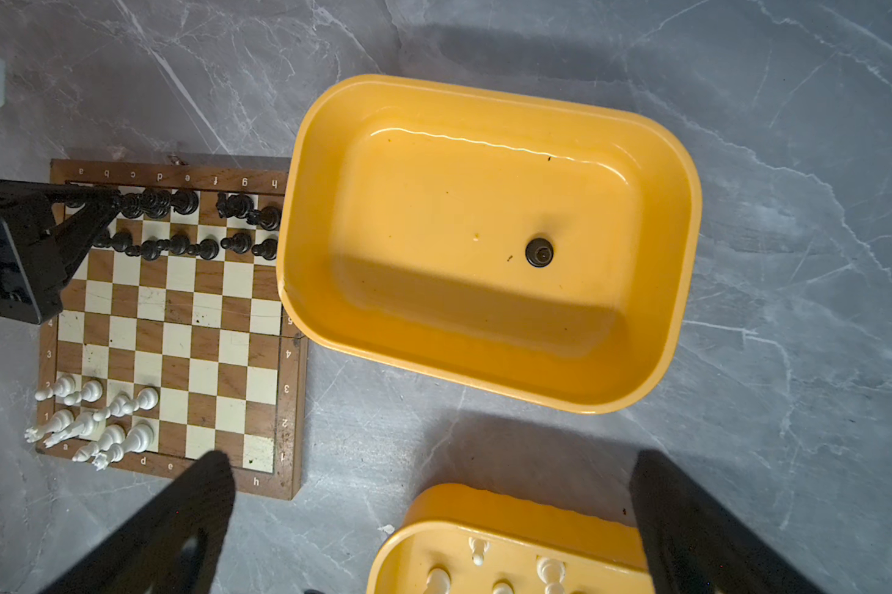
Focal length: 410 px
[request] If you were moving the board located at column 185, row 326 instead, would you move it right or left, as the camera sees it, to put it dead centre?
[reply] Right
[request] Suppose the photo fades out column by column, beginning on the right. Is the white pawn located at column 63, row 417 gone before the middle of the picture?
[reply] No
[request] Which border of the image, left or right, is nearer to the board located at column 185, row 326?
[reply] Left
